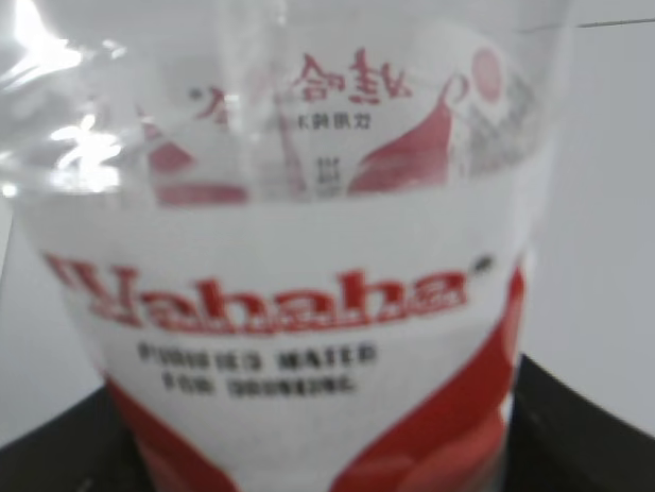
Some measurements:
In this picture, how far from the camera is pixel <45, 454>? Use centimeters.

around 7 centimeters

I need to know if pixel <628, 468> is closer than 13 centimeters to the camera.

yes

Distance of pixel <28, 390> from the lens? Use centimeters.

around 33 centimeters

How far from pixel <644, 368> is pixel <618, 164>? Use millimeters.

around 143 millimeters

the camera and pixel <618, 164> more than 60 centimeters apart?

no

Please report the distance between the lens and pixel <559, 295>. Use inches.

around 13 inches

